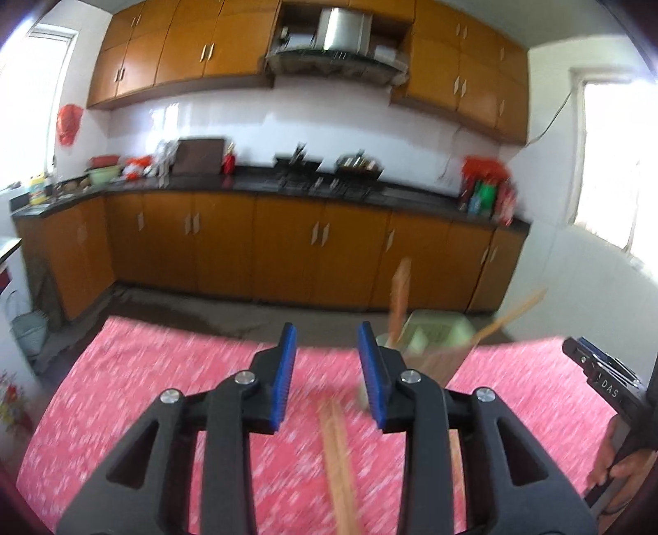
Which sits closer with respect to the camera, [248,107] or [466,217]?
[466,217]

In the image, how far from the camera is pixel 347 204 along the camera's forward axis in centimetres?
133.3

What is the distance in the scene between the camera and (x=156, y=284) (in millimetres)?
1456

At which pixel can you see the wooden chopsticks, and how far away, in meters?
(339, 465), 0.241 meters

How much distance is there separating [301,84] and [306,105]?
184mm

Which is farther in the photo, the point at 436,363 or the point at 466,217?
the point at 466,217

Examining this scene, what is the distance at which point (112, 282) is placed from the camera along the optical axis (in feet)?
4.580

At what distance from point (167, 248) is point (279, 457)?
58.96 inches

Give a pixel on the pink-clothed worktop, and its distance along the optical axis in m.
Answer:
(144,391), 0.269 m

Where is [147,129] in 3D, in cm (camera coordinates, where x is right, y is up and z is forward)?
(-152.5, 117.9, 148.0)

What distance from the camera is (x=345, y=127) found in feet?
5.391

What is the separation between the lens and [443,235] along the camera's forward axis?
1.438 meters

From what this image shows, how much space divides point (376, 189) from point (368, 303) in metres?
0.814

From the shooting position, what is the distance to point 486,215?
163.2 centimetres

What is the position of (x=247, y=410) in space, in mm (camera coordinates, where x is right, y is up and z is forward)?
(-25, -45, 68)

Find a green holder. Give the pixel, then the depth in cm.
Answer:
(436, 333), 32.5 cm

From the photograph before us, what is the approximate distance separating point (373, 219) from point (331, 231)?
0.804ft

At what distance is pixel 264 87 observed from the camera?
1.427 meters

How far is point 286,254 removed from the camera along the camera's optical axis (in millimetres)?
1431

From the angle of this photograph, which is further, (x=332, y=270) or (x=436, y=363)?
(x=332, y=270)
